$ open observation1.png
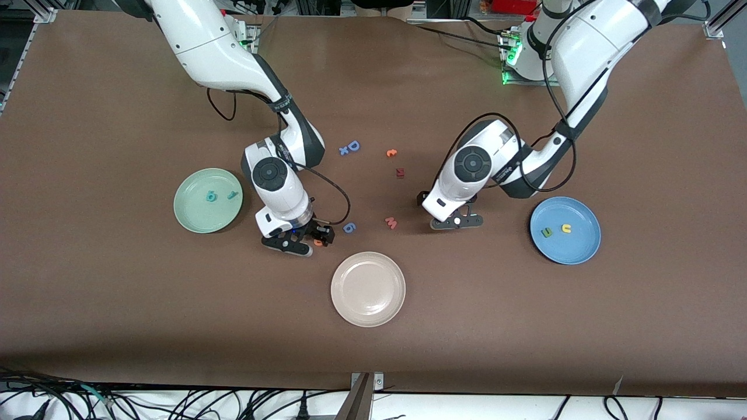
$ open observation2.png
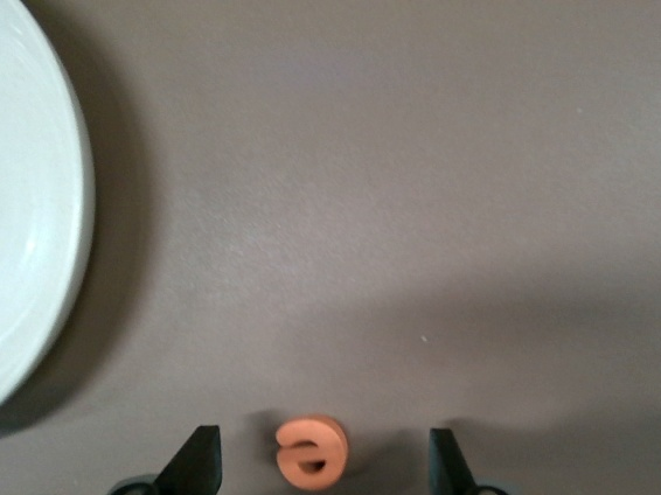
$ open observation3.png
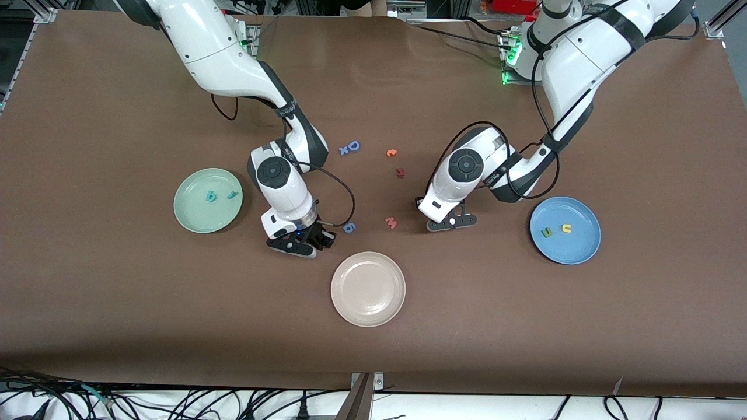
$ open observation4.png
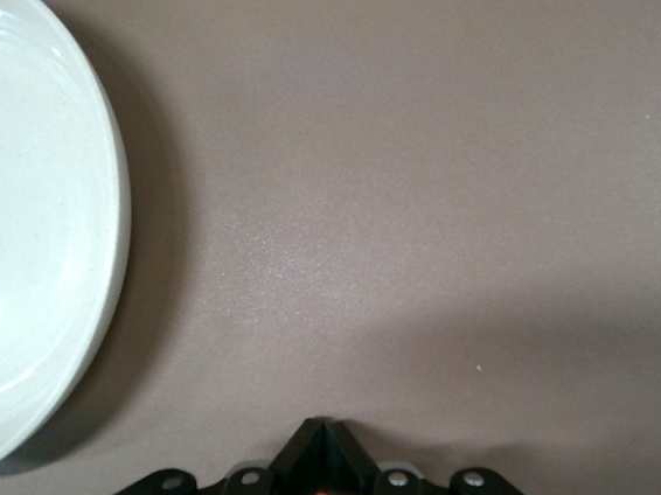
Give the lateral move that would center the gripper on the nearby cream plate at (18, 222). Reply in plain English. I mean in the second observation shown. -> Should be 125 mm to the left.
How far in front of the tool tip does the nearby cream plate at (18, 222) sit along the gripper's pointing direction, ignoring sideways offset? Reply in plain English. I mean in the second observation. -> Approximately 26 mm.
